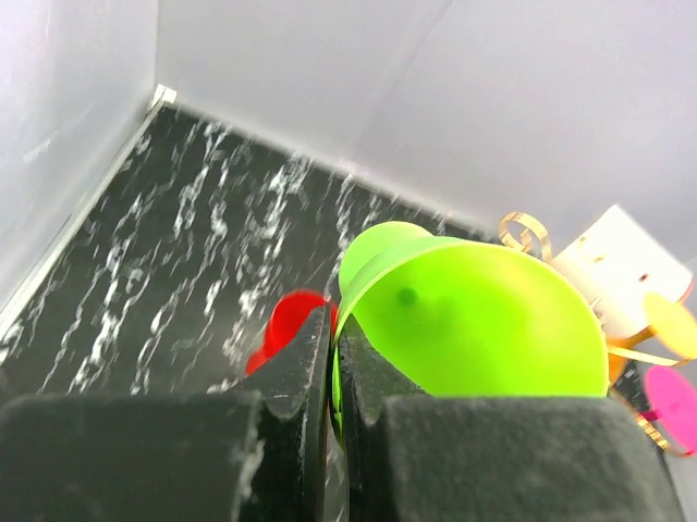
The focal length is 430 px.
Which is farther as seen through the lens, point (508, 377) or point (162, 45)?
point (162, 45)

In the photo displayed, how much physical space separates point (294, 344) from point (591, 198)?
3.088ft

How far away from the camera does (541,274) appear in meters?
0.138

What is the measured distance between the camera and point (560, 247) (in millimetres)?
988

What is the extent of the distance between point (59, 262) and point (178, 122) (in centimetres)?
33.8

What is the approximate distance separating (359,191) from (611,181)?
1.628ft

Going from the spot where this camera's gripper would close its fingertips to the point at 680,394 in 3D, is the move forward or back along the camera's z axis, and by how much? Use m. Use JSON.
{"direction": "forward", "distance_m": 0.228}

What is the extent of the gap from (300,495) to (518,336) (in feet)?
0.384

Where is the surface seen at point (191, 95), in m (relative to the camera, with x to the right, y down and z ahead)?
(-0.282, -0.319, 0.802)

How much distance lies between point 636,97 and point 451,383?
0.772 meters

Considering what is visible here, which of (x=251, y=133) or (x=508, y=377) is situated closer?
(x=508, y=377)

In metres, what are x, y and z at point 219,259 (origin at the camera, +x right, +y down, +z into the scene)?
(-0.186, -0.007, 0.655)

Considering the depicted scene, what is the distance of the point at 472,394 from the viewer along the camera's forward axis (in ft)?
0.526

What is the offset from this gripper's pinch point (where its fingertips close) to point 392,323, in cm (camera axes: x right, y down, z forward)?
(2.4, 0.6, 3.1)

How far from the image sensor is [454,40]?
0.673m

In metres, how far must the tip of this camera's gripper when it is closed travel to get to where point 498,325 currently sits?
0.063

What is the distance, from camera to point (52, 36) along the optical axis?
0.431 m

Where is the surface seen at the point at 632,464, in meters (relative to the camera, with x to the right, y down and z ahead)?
(0.021, 0.015, 0.031)

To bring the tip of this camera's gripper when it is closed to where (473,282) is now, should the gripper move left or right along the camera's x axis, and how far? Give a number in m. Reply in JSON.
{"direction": "right", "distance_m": 0.053}

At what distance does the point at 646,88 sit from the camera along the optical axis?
690 millimetres

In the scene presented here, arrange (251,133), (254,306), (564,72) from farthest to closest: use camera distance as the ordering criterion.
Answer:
1. (251,133)
2. (564,72)
3. (254,306)

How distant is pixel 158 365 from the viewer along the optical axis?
0.541 metres

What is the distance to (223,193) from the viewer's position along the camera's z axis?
2.381 ft

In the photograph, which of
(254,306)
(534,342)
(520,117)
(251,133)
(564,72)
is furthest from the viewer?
(251,133)

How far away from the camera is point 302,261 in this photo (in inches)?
28.12

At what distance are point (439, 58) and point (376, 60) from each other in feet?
0.340

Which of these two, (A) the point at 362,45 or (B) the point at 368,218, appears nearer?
(A) the point at 362,45
